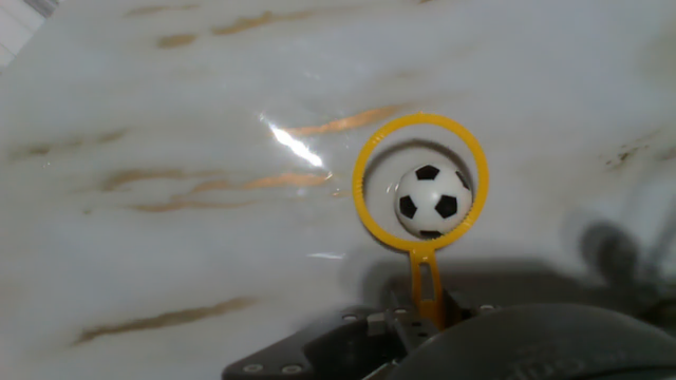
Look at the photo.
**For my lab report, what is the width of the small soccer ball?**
3.6 cm

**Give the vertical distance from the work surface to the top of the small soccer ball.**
3.4 cm

